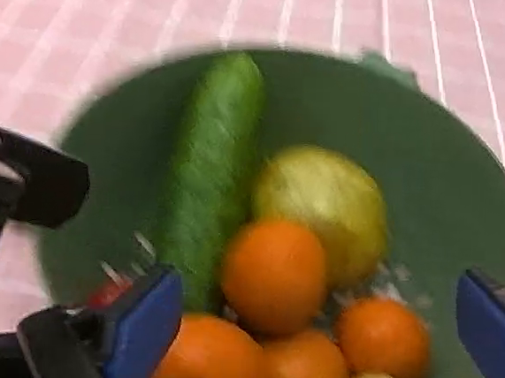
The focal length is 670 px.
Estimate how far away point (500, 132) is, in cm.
43.4
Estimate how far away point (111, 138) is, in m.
0.279
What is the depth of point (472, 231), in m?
0.289
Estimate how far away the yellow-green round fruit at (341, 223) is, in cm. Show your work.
Real size ≈ 6.7 cm
Endpoints: (270, 159), (383, 261)
Apparent size = √((383 - 270)² + (261 - 159)²) = 152 px
Distance from the camera = focal length · real size / apparent size = 670 · 6.7 / 152 = 29.5 cm
